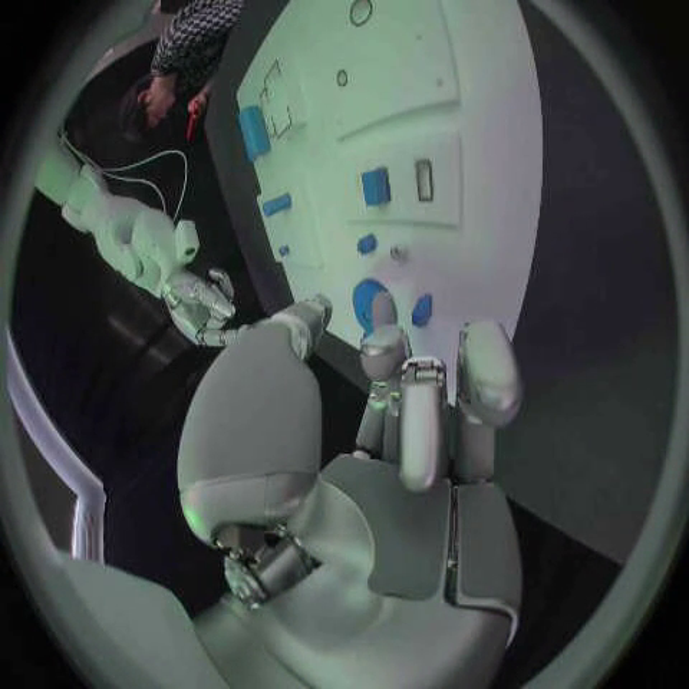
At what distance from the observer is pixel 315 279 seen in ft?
1.02

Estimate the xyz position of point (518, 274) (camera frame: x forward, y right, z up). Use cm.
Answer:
(9.8, 11.6, 3.8)

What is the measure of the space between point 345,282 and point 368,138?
149mm

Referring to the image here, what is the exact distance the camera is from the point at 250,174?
0.981 feet

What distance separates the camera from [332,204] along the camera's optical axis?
7.59 inches

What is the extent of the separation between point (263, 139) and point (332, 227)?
15.2 centimetres

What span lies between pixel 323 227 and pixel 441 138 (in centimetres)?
16.3

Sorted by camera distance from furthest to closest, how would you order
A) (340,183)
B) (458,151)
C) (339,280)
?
(339,280) > (340,183) > (458,151)

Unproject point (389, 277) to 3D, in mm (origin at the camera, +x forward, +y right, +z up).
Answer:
(195, 44, 56)

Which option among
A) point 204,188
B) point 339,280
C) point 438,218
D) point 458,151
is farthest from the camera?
point 204,188

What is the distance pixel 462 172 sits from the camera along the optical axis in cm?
9.4

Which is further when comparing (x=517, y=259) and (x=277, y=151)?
(x=277, y=151)

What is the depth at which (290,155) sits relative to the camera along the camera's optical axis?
7.62 inches

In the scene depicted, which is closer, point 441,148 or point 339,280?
point 441,148

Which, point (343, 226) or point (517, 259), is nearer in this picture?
point (517, 259)

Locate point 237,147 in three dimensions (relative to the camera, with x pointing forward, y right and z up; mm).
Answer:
(282, -226, 326)

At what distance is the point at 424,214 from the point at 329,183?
4.23 inches

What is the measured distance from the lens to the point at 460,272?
13.4 centimetres

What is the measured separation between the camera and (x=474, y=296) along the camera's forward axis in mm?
134

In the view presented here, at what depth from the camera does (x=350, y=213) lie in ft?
0.59

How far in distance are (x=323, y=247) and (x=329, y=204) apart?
57 millimetres

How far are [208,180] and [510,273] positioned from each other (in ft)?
2.50

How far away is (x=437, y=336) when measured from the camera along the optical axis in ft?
0.61
